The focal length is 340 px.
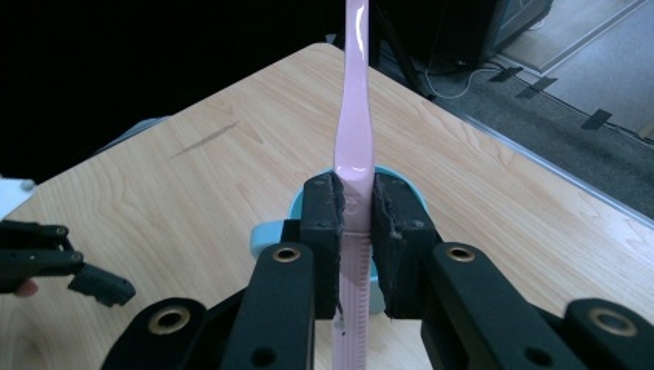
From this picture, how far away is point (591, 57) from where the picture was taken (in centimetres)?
150.5

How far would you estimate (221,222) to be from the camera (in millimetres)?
333

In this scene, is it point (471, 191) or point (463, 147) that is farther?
point (463, 147)

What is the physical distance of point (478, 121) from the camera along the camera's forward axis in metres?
1.312

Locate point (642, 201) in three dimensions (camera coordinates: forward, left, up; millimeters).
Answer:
(1051, -997, -52)

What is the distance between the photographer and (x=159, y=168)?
0.383m

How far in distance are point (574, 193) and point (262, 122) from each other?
1.129 feet

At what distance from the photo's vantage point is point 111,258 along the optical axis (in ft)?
1.043

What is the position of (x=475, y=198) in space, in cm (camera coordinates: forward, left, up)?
(32.8, -14.7, -1.3)

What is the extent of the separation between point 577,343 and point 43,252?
10.95 inches

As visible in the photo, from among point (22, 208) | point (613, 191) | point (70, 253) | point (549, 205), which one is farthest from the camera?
point (613, 191)

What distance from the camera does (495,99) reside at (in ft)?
4.531

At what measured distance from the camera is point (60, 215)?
0.353 meters

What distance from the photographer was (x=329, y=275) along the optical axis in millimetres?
75

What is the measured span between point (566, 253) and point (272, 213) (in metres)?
0.268

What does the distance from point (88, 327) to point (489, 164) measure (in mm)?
404

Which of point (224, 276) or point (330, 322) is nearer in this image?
point (330, 322)

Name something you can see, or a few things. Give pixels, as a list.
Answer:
- pink toothbrush (353,131)
- cup (298,211)
